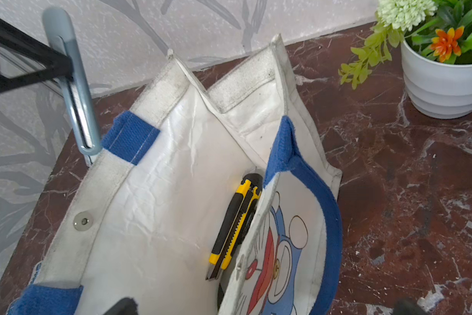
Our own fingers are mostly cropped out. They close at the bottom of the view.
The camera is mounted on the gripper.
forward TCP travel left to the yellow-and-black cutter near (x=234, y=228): 23 cm
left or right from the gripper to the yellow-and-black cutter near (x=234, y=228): left
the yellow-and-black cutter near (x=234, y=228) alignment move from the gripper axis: left: 4 cm and down: 16 cm
